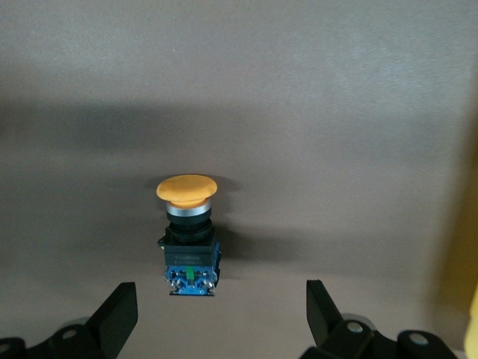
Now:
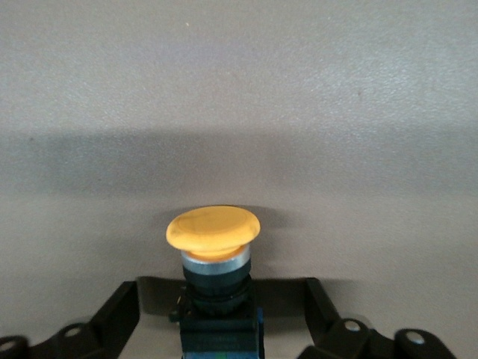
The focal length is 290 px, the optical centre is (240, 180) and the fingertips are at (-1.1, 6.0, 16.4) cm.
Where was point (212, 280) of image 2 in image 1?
[184, 220]
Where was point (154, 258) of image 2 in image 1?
[149, 209]
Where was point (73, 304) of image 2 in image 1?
[92, 237]
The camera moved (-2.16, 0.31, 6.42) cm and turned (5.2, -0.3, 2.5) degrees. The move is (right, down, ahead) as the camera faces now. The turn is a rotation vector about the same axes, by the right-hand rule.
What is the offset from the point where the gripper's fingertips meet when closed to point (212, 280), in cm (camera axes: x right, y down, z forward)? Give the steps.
Same point in image 1: (184, 220)
Lens distortion: small
With the camera's turn undone = (184, 220) rotated by (-5.2, 0.3, -2.5) degrees = (187, 250)
Parallax in y = 250 - 280 = -30 px
Pixels from centre = 250 - 180 = 70 px
Depth = (focal length × move down - pixels from centre × move ahead) / parallax = (290 × 0.31 - 70 × 6.42) / (-30) = (89.9 - 449.4) / (-30) = -359.5 / (-30) = 12.0 cm
Right of the camera = (x - centre x) × depth / focal length = (212 - 240) × 12.0 / 290 = -1.2 cm
Down from the camera = (y - centre y) × depth / focal length = (280 - 180) × 12.0 / 290 = 4.1 cm
Offset = (right, down, depth) - fingertips = (-1.2, 4.1, 12.0) - (-1.1, 6.0, 16.4) = (-0.1, -1.9, -4.4) cm
If I closed now, would that point be between the fingertips? no
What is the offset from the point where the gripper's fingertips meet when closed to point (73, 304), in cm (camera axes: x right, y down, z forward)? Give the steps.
Same point in image 1: (92, 237)
Lens distortion: small
With the camera's turn undone = (92, 237) rotated by (-5.2, 0.3, -2.5) degrees = (94, 271)
Parallax in y = 271 - 304 = -33 px
Pixels from centre = 271 - 180 = 91 px
Depth = (focal length × move down - pixels from centre × move ahead) / parallax = (290 × 0.31 - 91 × 6.42) / (-33) = (89.9 - 584.22) / (-33) = -494.32 / (-33) = 15.0 cm
Right of the camera ≈ -8.8 cm
Down from the camera ≈ 6.5 cm
Offset = (right, down, depth) - fingertips = (-8.8, 6.5, 15.0) - (-1.1, 6.0, 16.4) = (-7.7, 0.5, -1.4) cm
If I closed now, would that point be between the fingertips? no
